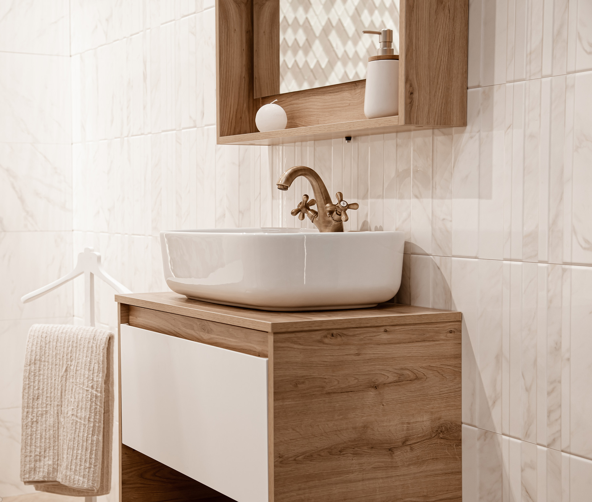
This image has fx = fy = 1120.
(1) Would you mind estimating how wide the beige ribbed towel seen at 68,410 is? Measure in m. Digits only.
Solution: 0.22
(2) Determine the physical width of the soap dispenser. Measure in m. Digits only.
Solution: 0.06
(3) Between the wood countertop and the beige ribbed towel seen at 68,410, which is at greater depth?
Solution: beige ribbed towel
(4) If you stretched a string from the wood countertop seen at 288,317 straight to the beige ribbed towel seen at 68,410, how long would it be? Measure in m. Digits only.
Solution: 0.94
(5) ok so the wood countertop or the beige ribbed towel seen at 68,410, which is the big one
Solution: wood countertop
(6) Tell me the distance from the viewpoint to the soap dispenser. Measure in m. Digits only.
Solution: 2.09
(7) which is bigger between the white ceramic vessel sink and the soap dispenser
Solution: white ceramic vessel sink
